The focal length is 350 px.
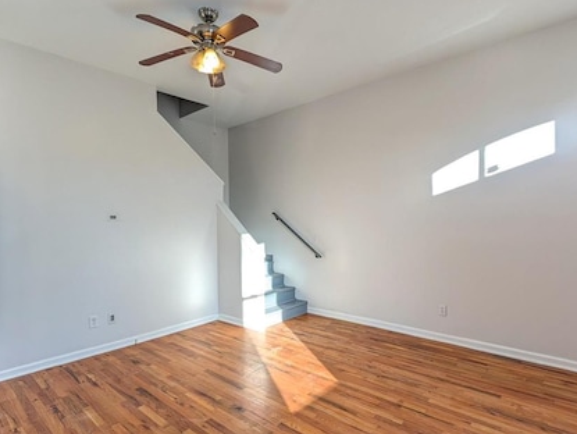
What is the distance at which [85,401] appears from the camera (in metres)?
2.68

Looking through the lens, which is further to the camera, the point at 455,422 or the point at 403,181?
the point at 403,181

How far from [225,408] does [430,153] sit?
3.23 m

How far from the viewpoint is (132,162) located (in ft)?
13.1

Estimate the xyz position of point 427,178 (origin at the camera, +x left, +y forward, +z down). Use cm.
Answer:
(-155, 396, -43)

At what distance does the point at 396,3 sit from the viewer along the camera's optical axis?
276 centimetres

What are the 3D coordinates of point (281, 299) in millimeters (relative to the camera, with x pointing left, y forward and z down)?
(109, 5014, 1185)

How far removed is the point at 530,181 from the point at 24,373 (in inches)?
196

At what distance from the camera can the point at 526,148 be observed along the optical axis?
3331mm

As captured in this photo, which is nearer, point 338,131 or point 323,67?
point 323,67

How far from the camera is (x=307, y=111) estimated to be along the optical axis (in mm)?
5064

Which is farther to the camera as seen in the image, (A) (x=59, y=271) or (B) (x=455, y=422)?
(A) (x=59, y=271)

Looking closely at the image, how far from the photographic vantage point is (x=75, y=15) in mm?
2780

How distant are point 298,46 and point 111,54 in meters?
1.85

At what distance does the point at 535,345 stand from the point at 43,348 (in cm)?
464

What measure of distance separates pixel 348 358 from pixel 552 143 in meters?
2.73

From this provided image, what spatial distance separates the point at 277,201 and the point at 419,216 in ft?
7.44

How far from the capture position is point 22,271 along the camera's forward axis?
3.18m

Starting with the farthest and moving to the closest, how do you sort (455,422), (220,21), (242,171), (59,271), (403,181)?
(242,171), (403,181), (59,271), (220,21), (455,422)

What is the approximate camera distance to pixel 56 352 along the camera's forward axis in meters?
3.35

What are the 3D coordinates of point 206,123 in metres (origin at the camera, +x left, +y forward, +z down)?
(1.46, 6.14, -1.66)

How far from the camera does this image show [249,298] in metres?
4.58

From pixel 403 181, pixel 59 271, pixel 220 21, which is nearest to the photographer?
pixel 220 21
